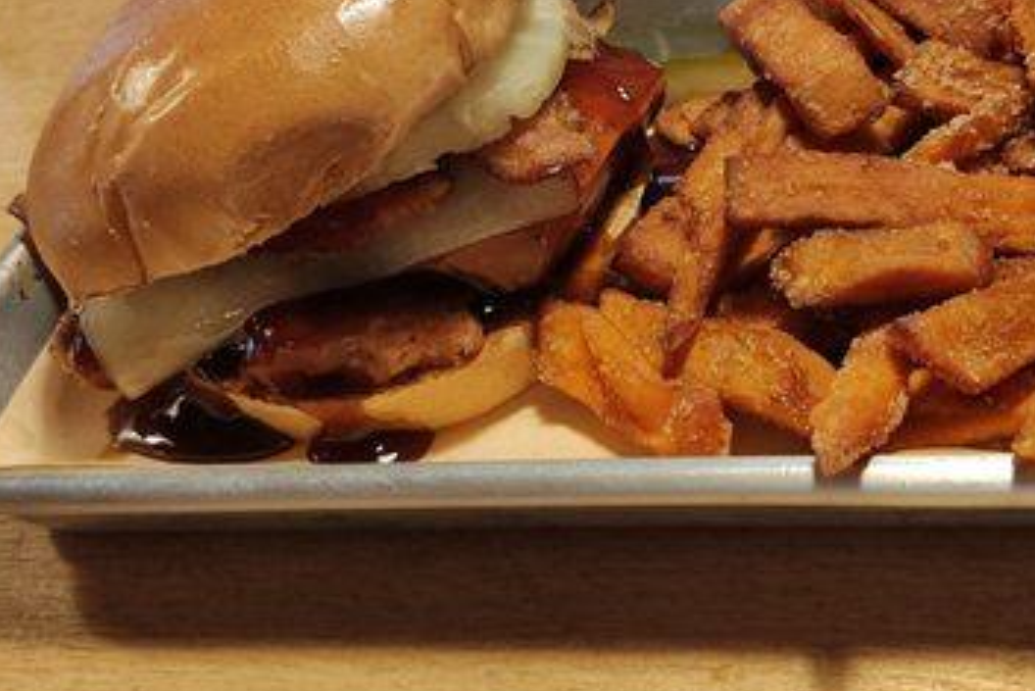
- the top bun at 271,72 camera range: 39.9 cm.
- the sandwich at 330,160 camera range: 40.3 cm.
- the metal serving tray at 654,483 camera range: 36.6 cm.
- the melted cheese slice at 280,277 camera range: 43.2 cm.
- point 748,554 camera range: 39.5 cm.
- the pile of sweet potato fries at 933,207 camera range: 40.0 cm.
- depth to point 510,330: 43.0 cm.
